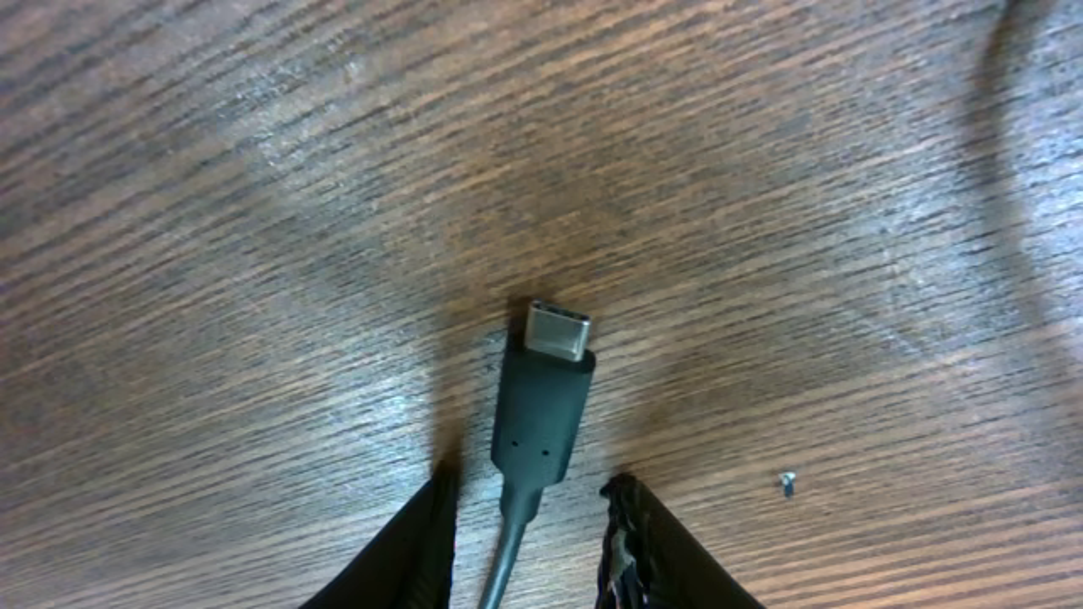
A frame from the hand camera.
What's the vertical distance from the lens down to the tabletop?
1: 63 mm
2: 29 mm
1
